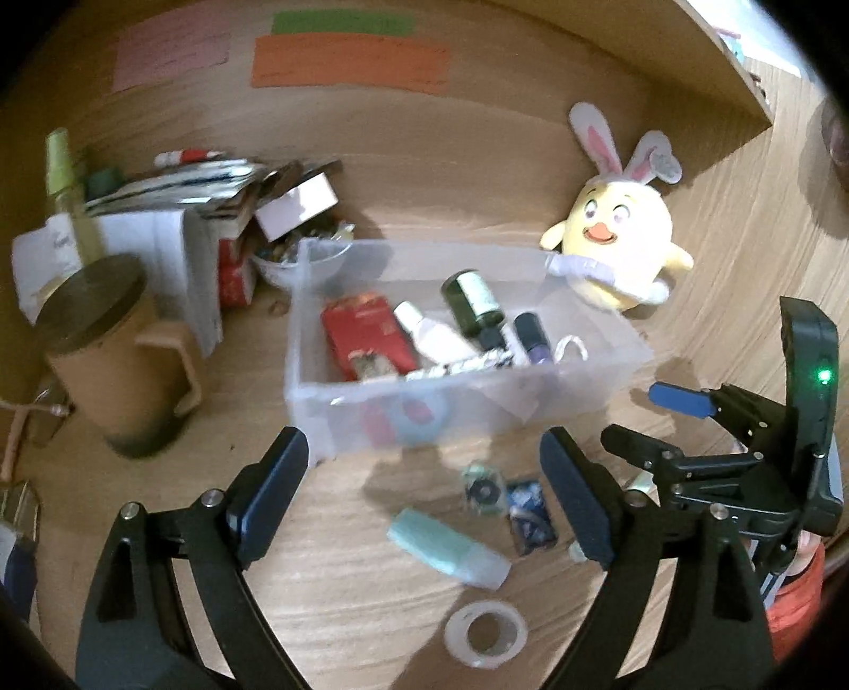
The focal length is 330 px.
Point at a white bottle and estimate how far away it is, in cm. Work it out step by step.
Position in the image: (434, 338)
Edge pixels: (419, 352), (443, 322)
Apparent size = sqrt((443 - 419)^2 + (352 - 322)^2) = 38 px
True size ≈ 3.4 cm
Distance = focal length * true size / apparent size = 330 * 3.4 / 38 = 29.5 cm
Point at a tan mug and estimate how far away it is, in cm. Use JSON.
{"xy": [154, 365], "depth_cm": 14.4}
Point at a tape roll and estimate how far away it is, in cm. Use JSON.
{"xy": [473, 612], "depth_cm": 11.6}
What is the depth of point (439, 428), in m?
0.20
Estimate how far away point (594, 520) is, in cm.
6.4
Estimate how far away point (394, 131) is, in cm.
30.2
